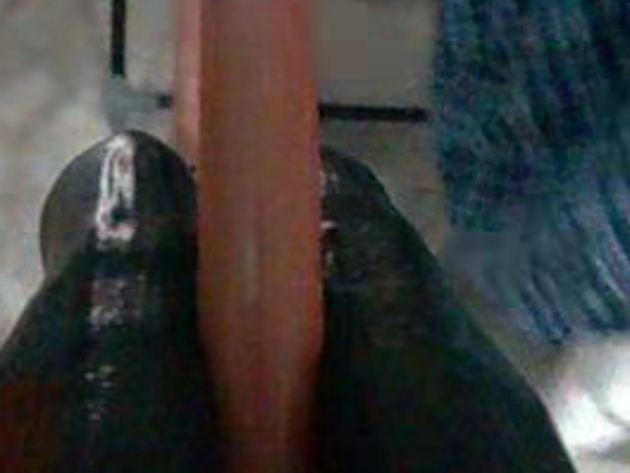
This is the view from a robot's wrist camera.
As far as I can tell, the spot at 297,428 is 0.064 meters from the camera.
The camera sees the spot at 311,287 at a depth of 0.065 meters.
In camera coordinates, the spot at 306,77 has a depth of 0.065 meters.
Relative to the camera, the spot at 8,34 sits at a depth of 1.105 meters.
The spot at 51,48 appears at a camera distance of 1.099 meters.
Measured point to point, the spot at 297,428 and the spot at 141,254 are 0.016 meters apart.
The distance separating the spot at 8,34 and the spot at 306,77 is roughly 1.126 meters.
